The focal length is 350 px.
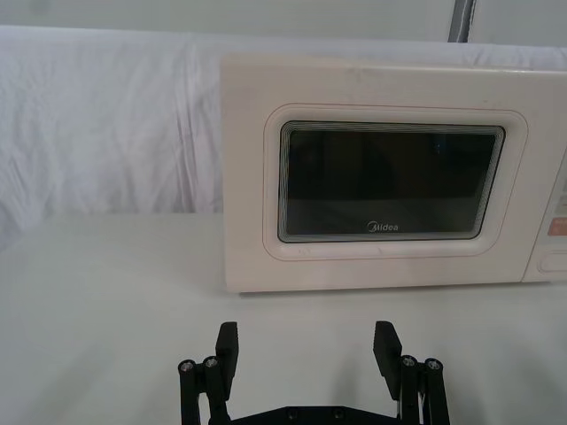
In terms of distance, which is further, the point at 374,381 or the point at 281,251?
the point at 281,251

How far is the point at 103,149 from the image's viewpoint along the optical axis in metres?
0.649

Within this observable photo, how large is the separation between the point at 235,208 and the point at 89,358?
0.630 feet

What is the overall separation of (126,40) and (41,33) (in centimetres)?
14.1

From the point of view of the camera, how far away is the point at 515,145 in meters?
0.354

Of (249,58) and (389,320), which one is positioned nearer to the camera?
(249,58)

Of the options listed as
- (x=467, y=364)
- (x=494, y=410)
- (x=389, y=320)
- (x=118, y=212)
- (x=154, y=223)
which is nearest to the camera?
(x=494, y=410)

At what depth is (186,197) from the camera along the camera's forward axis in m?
0.697

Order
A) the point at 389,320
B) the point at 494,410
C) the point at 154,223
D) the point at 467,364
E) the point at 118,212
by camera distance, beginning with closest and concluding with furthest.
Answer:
the point at 494,410, the point at 467,364, the point at 389,320, the point at 154,223, the point at 118,212

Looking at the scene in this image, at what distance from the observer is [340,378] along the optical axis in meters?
0.304

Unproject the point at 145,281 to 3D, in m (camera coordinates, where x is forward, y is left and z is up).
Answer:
(0.435, 0.174, -0.084)

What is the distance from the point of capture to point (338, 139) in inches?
13.03

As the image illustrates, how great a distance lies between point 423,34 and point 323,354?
0.824 meters

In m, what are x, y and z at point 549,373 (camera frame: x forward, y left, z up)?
(0.314, -0.238, -0.144)

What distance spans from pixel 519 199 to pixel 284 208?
0.836 feet

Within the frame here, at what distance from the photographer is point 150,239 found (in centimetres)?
53.1

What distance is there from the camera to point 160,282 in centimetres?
43.4

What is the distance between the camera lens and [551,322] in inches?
14.66

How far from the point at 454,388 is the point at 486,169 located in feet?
0.714

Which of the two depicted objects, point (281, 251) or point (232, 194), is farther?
point (281, 251)

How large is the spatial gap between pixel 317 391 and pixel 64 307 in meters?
0.289

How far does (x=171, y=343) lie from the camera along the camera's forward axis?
33.9 cm

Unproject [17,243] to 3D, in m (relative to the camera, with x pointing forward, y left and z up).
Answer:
(0.509, 0.393, -0.043)
